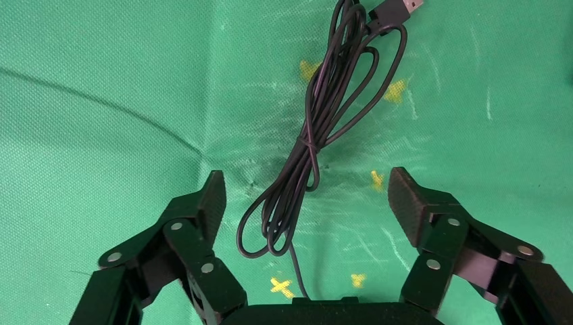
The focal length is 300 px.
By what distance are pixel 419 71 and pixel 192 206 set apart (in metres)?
0.159

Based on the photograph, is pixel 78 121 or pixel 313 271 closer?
pixel 78 121

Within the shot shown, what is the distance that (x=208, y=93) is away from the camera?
0.173 m

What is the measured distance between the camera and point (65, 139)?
6.59 inches

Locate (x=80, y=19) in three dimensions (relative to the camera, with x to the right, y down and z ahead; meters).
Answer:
(-0.109, -0.076, 0.152)

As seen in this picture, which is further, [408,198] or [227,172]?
[227,172]

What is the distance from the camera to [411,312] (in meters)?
0.067

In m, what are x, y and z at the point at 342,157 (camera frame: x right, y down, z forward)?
(0.036, -0.006, 0.196)

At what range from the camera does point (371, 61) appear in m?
0.180

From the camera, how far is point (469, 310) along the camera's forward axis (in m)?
0.261

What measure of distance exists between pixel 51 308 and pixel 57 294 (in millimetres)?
12

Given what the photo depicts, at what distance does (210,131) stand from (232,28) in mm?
60

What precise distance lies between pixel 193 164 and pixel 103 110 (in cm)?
5.8

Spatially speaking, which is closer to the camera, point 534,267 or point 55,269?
point 534,267

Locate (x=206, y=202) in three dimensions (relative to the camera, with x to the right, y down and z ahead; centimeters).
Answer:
(-3.4, 1.5, 12.3)

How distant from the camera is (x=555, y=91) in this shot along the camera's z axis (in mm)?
208

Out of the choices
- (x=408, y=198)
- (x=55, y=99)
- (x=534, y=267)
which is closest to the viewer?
(x=534, y=267)

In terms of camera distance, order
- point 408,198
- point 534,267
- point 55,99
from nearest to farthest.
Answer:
point 534,267 < point 408,198 < point 55,99

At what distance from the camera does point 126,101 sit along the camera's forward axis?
167 millimetres

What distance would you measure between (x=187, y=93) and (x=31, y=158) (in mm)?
96

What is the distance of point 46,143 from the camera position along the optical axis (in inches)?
6.55

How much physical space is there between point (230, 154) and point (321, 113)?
0.063m

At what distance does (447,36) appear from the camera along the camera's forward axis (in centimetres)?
18.3
